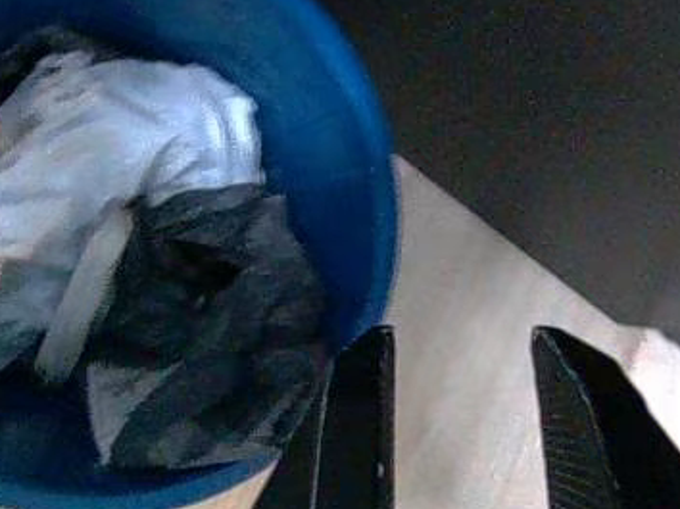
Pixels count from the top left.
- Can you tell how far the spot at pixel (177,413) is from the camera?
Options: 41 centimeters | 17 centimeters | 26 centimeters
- 41 centimeters
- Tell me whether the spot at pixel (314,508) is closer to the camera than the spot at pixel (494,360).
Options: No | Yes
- Yes
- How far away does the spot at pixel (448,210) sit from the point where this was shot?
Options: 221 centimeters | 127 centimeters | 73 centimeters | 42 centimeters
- 73 centimeters
